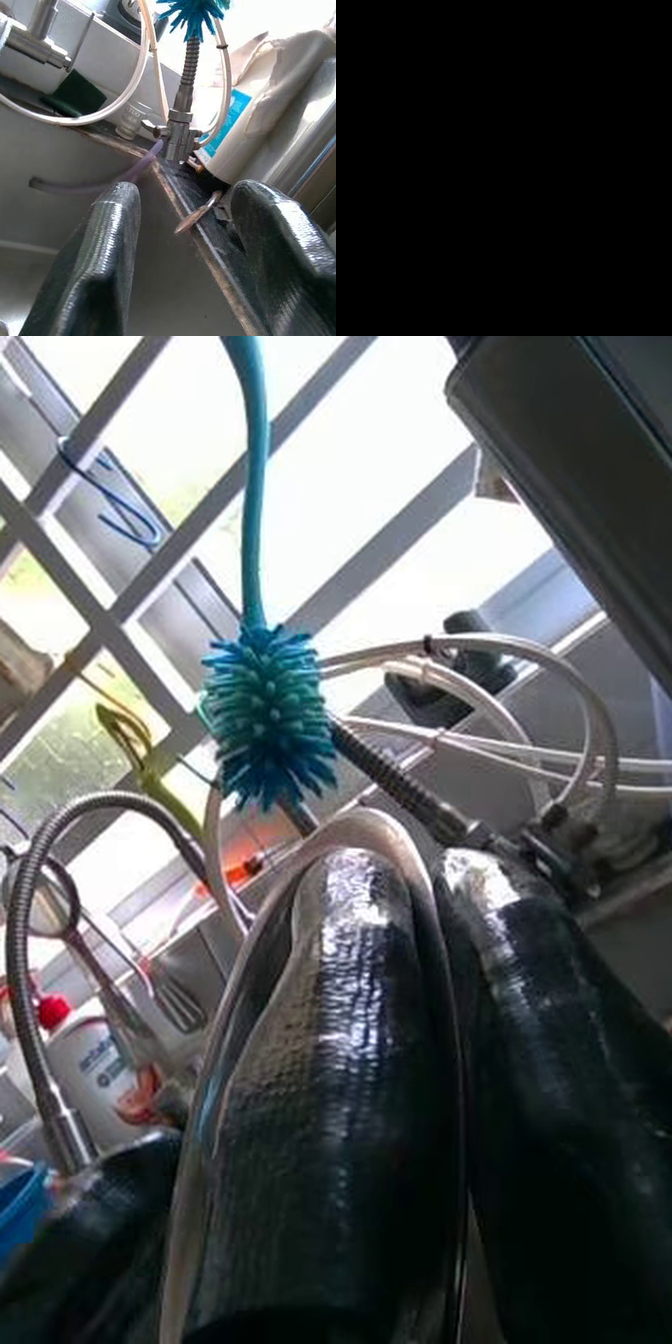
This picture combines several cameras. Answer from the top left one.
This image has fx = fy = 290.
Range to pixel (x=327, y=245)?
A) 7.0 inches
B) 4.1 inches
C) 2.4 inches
C) 2.4 inches
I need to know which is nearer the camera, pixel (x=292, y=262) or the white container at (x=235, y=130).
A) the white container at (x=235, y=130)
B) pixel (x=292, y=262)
B) pixel (x=292, y=262)
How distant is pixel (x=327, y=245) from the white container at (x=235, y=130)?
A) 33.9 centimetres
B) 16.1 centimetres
A) 33.9 centimetres
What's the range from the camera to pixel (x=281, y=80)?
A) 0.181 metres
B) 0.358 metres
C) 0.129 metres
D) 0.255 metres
B) 0.358 metres
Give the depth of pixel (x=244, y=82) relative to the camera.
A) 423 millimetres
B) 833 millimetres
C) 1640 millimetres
A) 423 millimetres
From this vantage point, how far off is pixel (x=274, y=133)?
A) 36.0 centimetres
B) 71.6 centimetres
A) 36.0 centimetres
